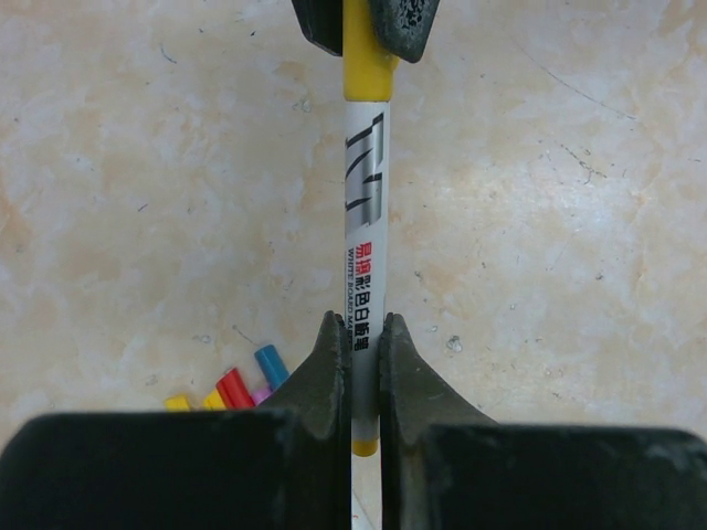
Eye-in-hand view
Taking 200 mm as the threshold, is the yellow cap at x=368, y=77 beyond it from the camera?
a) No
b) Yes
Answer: a
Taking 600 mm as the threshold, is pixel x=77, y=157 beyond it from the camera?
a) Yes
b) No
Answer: b
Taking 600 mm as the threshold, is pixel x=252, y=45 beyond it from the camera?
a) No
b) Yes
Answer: a
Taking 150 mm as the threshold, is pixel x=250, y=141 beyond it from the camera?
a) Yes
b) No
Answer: a
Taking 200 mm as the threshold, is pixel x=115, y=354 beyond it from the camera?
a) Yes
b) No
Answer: a
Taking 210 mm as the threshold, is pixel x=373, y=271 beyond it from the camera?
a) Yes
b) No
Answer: b
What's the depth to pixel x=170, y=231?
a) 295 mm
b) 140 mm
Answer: a
